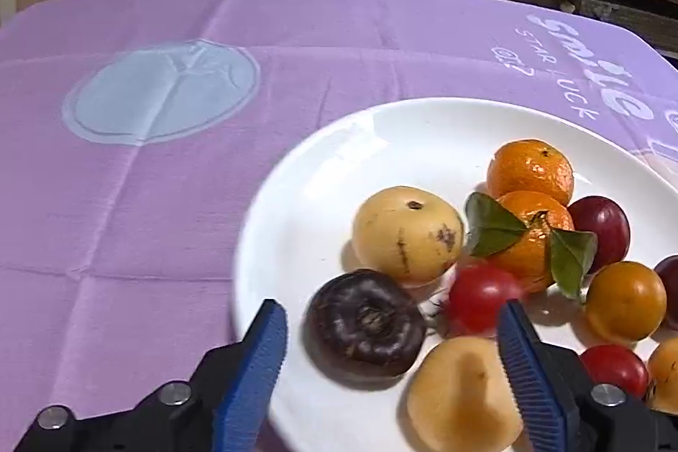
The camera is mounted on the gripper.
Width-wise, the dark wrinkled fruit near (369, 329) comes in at 4 cm.
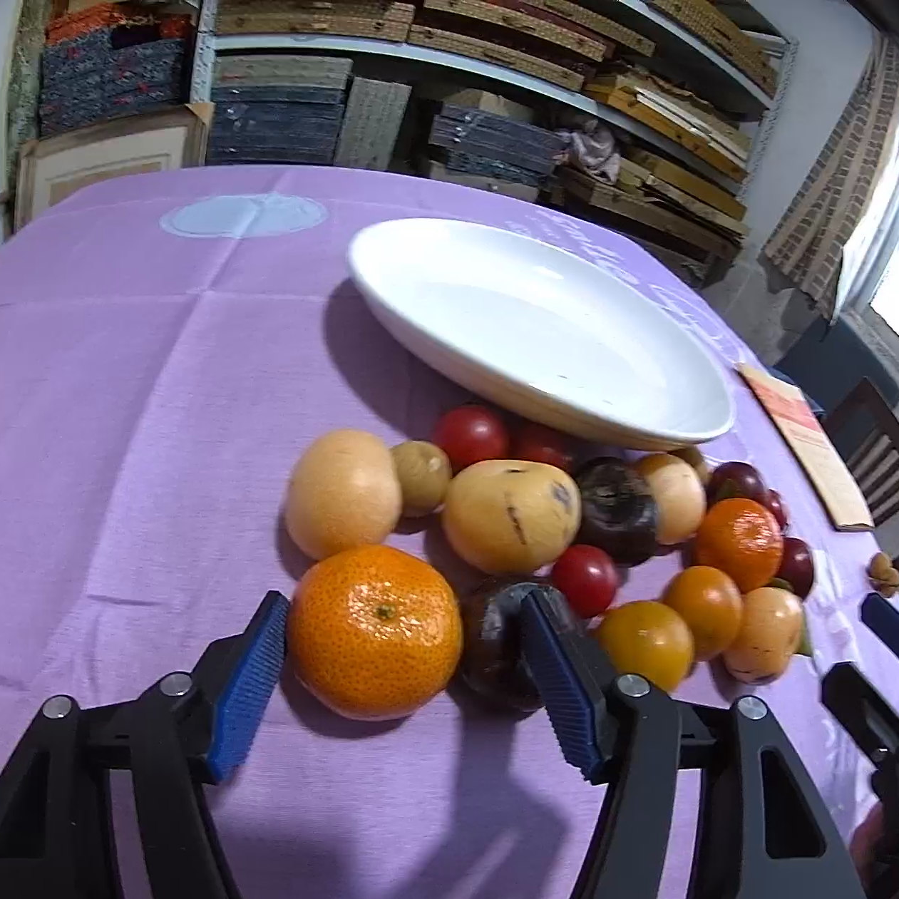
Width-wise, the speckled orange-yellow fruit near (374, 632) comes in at 4 cm.
